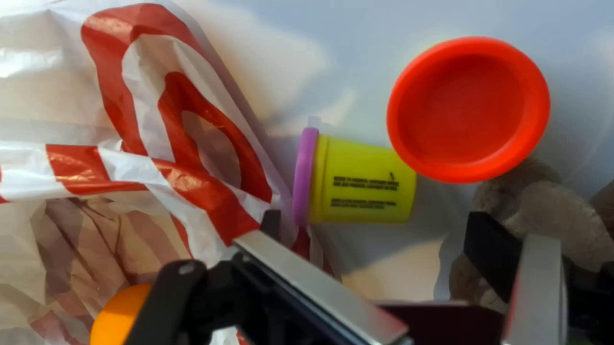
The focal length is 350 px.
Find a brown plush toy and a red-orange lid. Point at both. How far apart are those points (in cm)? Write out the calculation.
Brown plush toy: at (534, 206), depth ~ 14.0 cm
Red-orange lid: at (470, 102), depth ~ 12.9 cm
Offset across the image ~ 5.0 cm
Depth offset = 14.0 - 12.9 = 1.1 cm
Straight-line distance = sqrt(offset across the image**2 + depth offset**2) = sqrt(5.0**2 + 1.1**2) = 5.1 cm
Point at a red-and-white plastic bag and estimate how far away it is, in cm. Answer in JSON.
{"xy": [139, 178], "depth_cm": 15.2}
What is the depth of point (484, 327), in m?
0.085
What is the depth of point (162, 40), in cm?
16.3
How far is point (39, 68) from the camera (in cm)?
17.0
